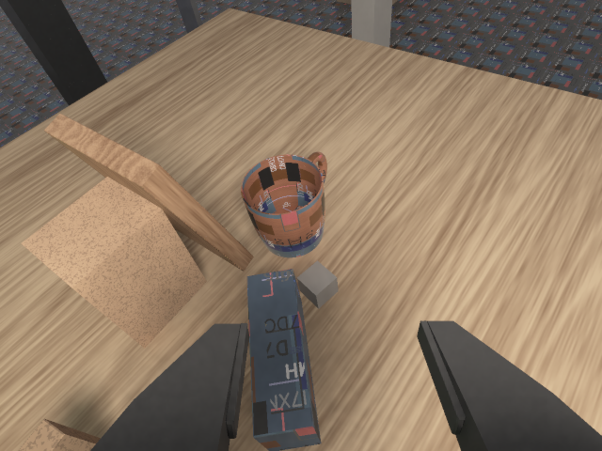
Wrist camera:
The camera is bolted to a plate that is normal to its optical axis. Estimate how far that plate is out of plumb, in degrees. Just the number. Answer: 51
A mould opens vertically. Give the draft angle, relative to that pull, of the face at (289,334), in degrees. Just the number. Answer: 90
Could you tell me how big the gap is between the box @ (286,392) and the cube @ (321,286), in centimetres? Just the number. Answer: 0.7
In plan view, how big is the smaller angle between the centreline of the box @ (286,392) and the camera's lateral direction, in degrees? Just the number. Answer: 83
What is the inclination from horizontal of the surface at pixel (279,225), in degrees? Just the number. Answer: 89
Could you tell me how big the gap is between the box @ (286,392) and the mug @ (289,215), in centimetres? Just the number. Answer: 4.7
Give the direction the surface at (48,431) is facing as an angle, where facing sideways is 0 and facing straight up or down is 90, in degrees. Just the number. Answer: 89
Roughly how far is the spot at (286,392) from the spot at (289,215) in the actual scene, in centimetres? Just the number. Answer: 14.6
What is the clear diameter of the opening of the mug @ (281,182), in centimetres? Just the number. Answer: 7.6
